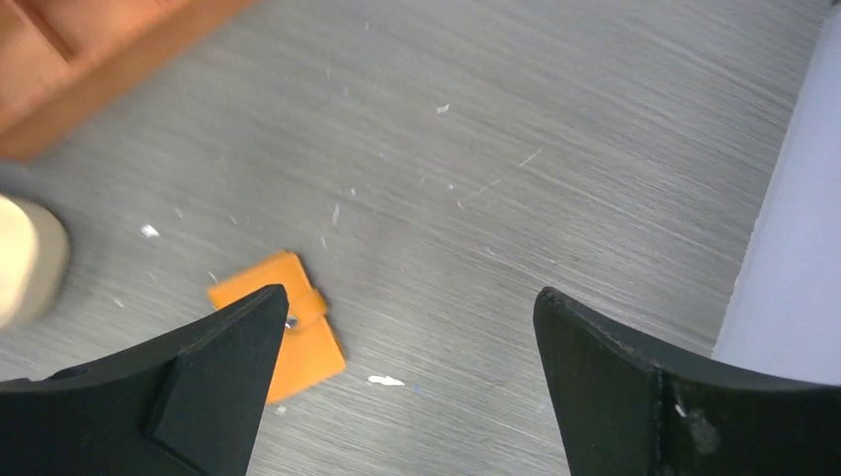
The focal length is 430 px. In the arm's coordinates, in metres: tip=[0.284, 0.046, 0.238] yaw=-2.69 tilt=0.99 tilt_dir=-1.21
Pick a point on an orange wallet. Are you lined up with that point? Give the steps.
Orange wallet: at (310, 359)
Where the gripper would land if lowered straight down: (377, 293)
Offset right in the image ≈ -0.053 m
Offset up in the image ≈ -0.053 m
Image right, in the arm's axes = (cos(yaw), sin(yaw)) = (cos(-2.69), sin(-2.69)) = (-0.900, -0.436)
Image up, in the arm's axes = (-sin(yaw), cos(yaw)) = (0.436, -0.900)
Move = offset right * image right + offset up * image up = -0.053 * (-0.900, -0.436) + (-0.053) * (0.436, -0.900) = (0.025, 0.071) m
Goal = tip + move = (0.284, 0.046) + (0.025, 0.071) = (0.309, 0.117) m
Distance to move = sqrt(0.025^2 + 0.071^2) = 0.075 m
Lined up (within 0.02 m)? 0.075 >= 0.02, so no
